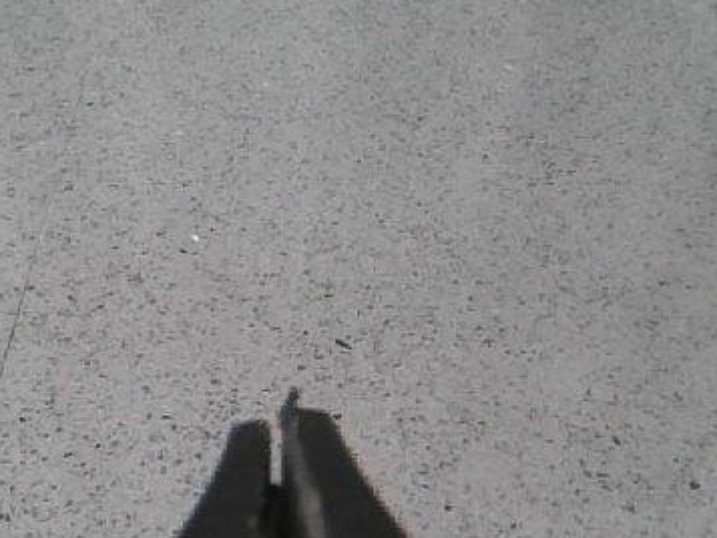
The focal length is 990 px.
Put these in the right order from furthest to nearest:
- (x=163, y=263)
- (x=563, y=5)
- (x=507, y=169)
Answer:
1. (x=563, y=5)
2. (x=507, y=169)
3. (x=163, y=263)

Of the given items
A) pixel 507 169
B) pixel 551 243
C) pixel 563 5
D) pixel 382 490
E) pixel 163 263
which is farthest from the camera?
pixel 563 5

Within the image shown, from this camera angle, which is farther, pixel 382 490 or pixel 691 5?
pixel 691 5

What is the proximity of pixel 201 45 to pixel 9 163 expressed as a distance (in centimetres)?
13.3

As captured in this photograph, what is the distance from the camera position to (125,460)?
32.6 centimetres

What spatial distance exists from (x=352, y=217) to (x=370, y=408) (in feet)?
0.331

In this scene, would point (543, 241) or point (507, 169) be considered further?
point (507, 169)

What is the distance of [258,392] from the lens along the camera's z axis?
0.351 metres

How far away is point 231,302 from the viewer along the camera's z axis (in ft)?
1.249

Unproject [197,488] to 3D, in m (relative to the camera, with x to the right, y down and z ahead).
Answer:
(-0.052, 0.071, 0.321)

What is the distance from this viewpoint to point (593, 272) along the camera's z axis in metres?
0.413

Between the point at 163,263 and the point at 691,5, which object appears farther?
the point at 691,5

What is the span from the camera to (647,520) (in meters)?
0.332

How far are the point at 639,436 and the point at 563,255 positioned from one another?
0.294 ft

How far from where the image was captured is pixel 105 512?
0.311 m

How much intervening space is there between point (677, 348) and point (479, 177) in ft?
0.378

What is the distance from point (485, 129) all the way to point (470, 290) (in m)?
0.111

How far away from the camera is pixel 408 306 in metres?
0.389

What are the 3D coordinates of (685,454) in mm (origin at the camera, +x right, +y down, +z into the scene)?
(110, 62, 352)

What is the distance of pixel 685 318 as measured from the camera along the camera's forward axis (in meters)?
0.399

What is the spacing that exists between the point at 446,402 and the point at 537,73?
0.227m

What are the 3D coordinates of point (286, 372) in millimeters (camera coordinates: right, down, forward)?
(-26, 37, 359)

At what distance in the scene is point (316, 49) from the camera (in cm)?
51.9
